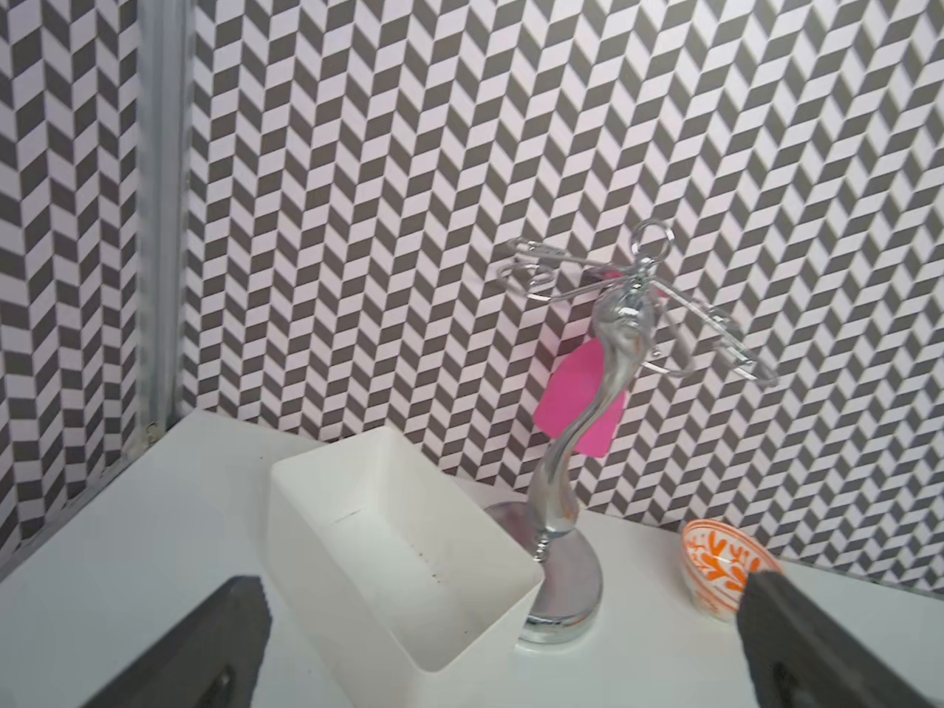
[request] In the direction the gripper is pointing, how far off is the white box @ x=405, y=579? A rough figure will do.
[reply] 246 mm
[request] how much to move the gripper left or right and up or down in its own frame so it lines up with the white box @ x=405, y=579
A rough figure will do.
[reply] Left: 72 mm / down: 337 mm
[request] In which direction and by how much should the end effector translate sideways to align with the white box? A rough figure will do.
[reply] Left: 72 mm
